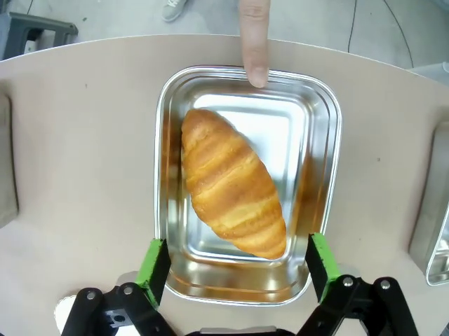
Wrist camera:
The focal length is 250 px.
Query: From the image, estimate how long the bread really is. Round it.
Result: 14 cm
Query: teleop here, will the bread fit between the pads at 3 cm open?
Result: no
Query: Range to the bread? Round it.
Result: 18 cm
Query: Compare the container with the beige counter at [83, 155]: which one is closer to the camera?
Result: the container
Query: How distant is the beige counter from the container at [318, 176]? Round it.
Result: 23 cm
